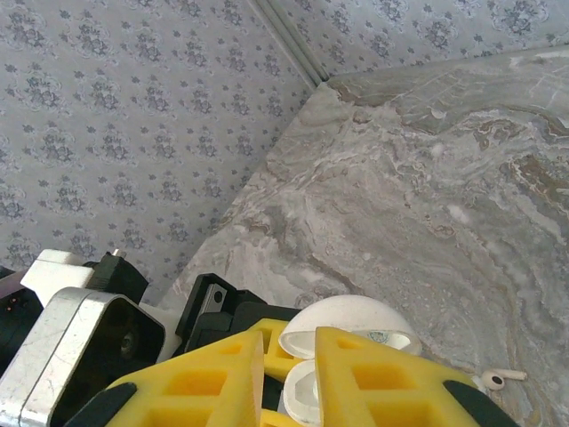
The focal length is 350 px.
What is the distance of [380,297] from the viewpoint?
385mm

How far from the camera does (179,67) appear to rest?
64.7 cm

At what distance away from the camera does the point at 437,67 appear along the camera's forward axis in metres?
0.557

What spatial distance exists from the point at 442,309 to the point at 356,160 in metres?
0.275

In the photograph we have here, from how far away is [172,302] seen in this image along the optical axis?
2.075 feet

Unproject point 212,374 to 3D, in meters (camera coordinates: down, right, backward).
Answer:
(0.033, -0.015, -0.071)

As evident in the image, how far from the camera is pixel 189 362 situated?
0.072 metres

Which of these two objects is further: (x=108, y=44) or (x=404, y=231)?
(x=108, y=44)

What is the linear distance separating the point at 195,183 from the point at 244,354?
669 millimetres

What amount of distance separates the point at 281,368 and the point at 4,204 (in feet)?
1.972

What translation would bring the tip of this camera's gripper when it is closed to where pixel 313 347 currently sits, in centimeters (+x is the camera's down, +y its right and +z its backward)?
(1.3, 0.9, -3.2)

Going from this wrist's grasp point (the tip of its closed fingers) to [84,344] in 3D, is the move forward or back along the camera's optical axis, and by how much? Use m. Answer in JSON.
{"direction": "forward", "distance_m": 0.019}

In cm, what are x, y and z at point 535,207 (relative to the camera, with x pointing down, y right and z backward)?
(-0.6, 24.5, -33.7)

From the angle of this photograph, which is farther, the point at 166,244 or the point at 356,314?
the point at 166,244

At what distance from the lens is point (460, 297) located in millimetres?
332

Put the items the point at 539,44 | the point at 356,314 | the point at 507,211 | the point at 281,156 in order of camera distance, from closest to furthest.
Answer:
1. the point at 356,314
2. the point at 507,211
3. the point at 539,44
4. the point at 281,156

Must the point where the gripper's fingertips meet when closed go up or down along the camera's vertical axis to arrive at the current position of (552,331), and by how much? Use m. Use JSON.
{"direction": "down", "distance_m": 0.058}

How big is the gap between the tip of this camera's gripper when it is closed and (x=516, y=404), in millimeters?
267

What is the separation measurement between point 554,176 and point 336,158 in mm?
305

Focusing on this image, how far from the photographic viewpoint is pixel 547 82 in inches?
16.23

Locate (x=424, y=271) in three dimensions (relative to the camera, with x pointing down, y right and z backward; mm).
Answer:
(62, 148, -370)

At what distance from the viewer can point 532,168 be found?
1.185 feet

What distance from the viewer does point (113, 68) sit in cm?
58.7

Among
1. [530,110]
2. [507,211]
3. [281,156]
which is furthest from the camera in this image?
[281,156]

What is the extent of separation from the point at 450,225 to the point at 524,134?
0.136m

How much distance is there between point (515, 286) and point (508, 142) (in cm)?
17.9

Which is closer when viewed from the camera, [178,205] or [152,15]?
[152,15]
